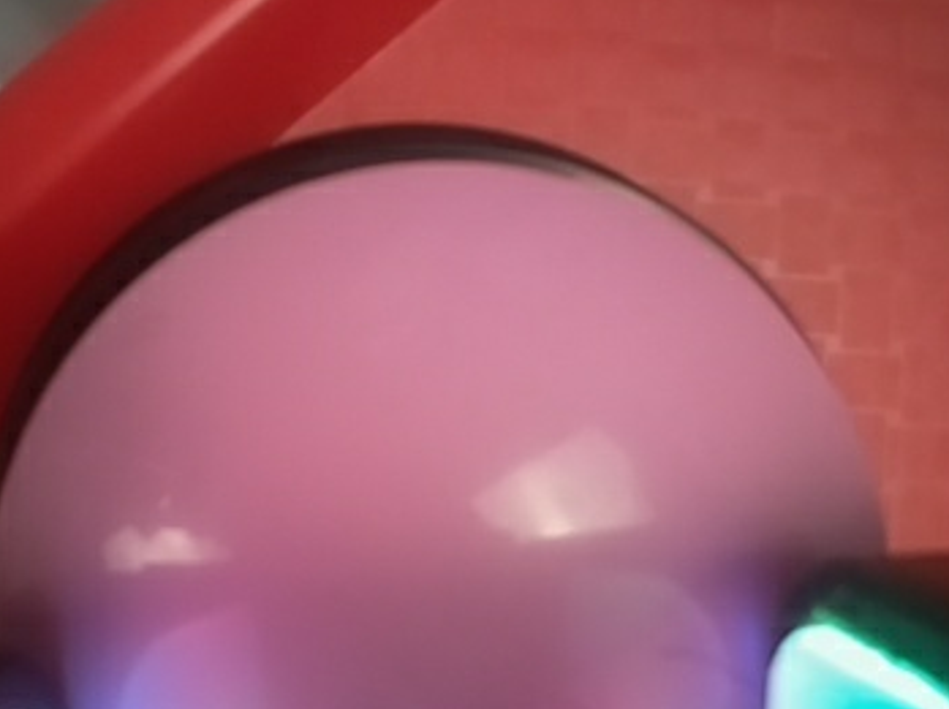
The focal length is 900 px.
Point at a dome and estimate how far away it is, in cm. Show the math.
Pixel: (441, 533)
Endpoints: (3, 473), (762, 685)
Size in pixels = √((762 - 3)² + (685 - 473)²) = 788 px
Physical size ≈ 5.9 cm
Depth = focal length × physical size / size in pixels = 900 × 5.9 / 788 = 6.7 cm
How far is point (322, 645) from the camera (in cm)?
6.4
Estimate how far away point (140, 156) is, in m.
0.085
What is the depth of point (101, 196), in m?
0.085
